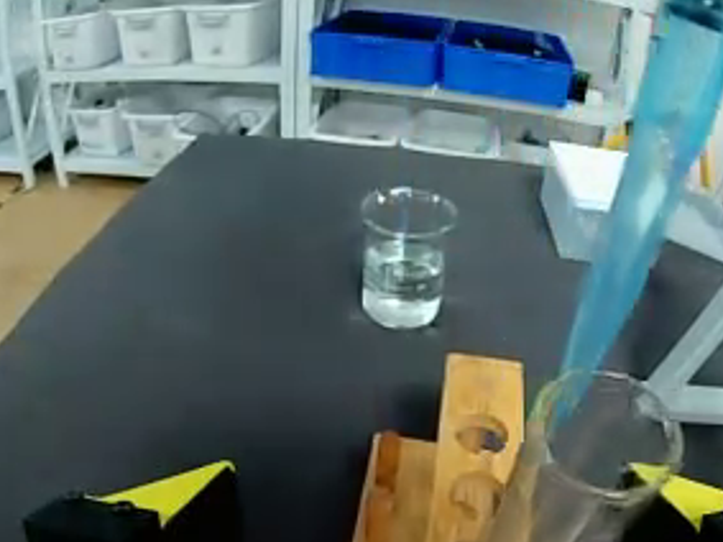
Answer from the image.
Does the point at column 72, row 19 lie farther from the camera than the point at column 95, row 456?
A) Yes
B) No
A
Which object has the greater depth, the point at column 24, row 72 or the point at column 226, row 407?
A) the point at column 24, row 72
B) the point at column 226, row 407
A
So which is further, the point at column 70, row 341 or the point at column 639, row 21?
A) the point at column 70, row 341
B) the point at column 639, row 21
B
